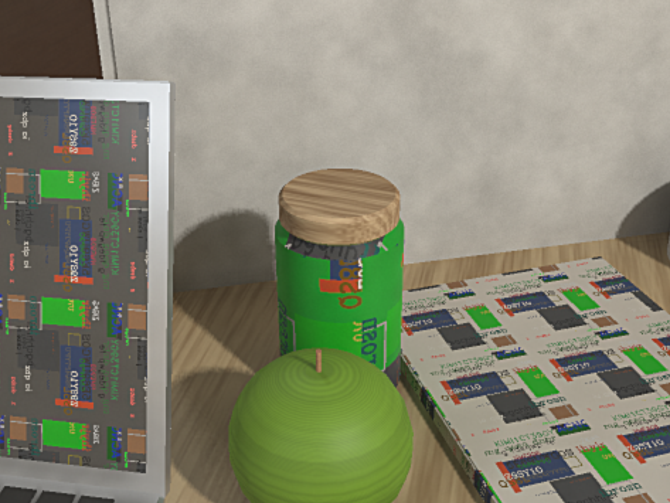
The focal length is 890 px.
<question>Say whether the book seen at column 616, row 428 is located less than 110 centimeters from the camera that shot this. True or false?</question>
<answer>True</answer>
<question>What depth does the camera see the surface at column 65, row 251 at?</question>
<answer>Roughly 39.1 centimeters from the viewpoint.</answer>
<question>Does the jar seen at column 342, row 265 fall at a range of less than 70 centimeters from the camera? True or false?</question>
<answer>True</answer>
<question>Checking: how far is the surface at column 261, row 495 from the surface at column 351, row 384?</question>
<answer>Roughly 5.9 centimeters.</answer>
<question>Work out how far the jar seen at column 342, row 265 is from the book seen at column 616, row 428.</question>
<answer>They're about 15.9 centimeters apart.</answer>
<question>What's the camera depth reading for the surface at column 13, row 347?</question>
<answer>Around 40.3 centimeters.</answer>
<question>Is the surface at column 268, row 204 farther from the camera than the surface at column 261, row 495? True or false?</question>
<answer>True</answer>
